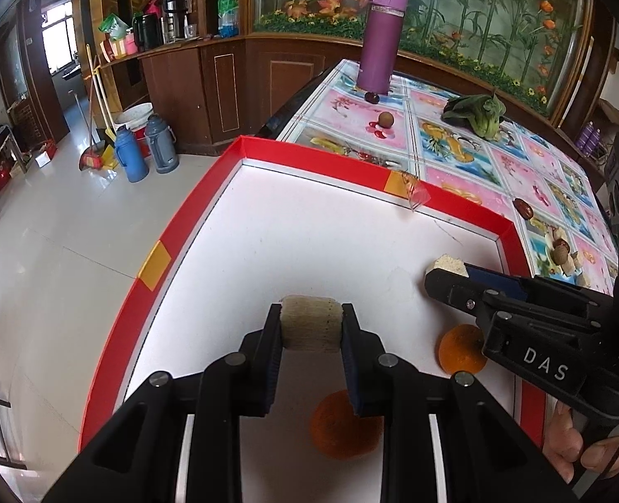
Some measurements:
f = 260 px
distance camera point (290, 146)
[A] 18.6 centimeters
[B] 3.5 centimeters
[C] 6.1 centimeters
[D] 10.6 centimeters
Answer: [A] 18.6 centimeters
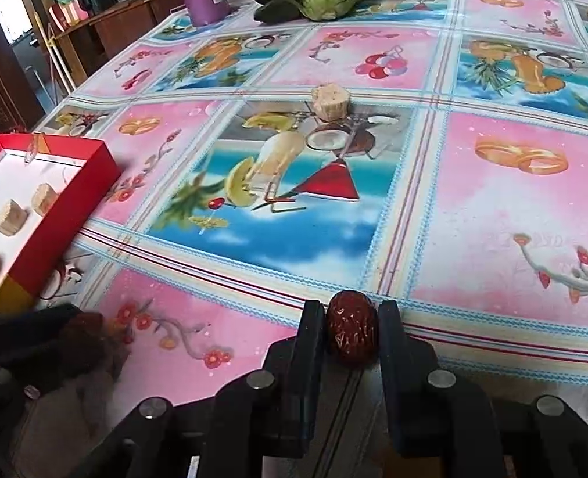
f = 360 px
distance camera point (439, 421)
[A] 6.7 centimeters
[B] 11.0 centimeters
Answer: [A] 6.7 centimeters
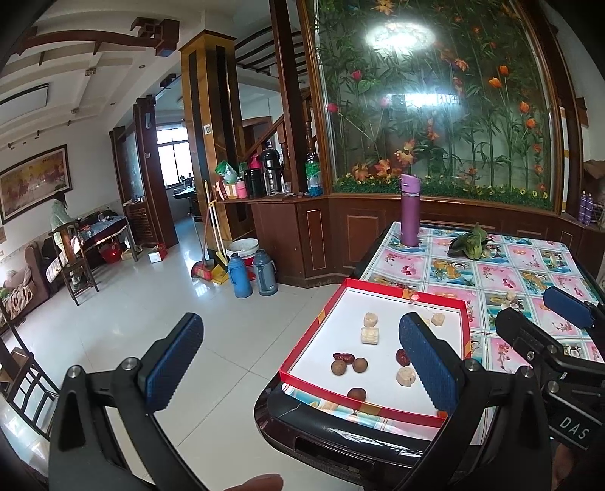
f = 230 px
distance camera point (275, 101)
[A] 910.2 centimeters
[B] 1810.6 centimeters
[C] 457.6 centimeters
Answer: [C] 457.6 centimeters
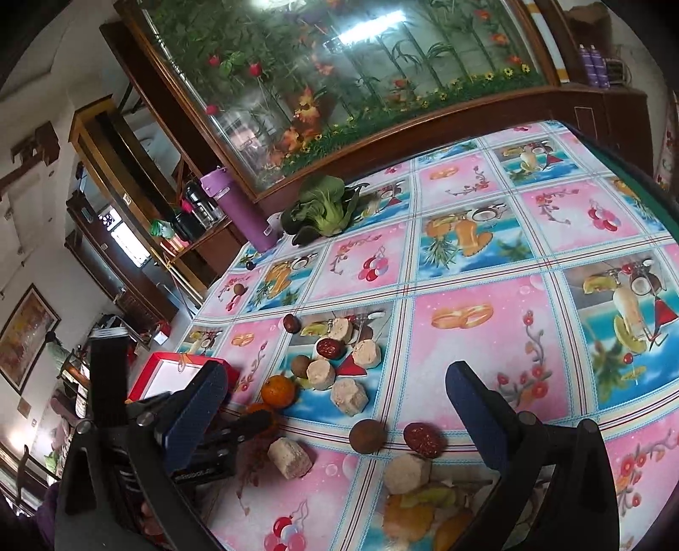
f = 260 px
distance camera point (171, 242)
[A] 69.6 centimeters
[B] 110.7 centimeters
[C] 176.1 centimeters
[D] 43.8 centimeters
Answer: [C] 176.1 centimeters
